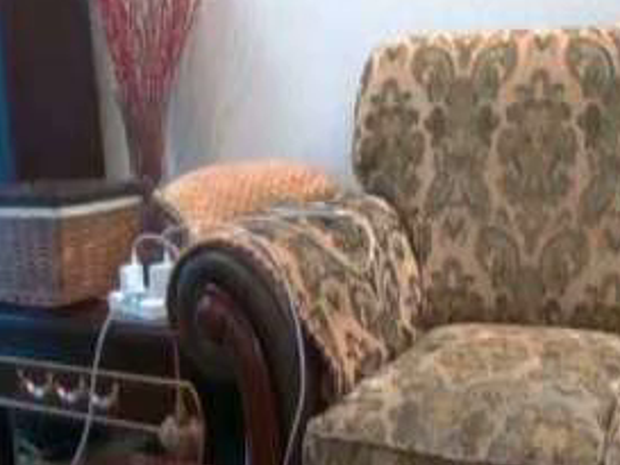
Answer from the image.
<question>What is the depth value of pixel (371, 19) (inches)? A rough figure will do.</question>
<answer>89 inches.</answer>
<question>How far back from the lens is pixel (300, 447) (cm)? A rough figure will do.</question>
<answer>138 centimeters.</answer>
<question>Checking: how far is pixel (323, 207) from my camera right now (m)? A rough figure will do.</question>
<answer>1.79 meters.</answer>
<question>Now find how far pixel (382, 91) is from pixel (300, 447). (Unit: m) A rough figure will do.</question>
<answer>0.82 meters.</answer>
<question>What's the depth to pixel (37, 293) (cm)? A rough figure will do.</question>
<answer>188 centimeters.</answer>
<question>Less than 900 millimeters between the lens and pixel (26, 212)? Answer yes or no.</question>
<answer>No.</answer>
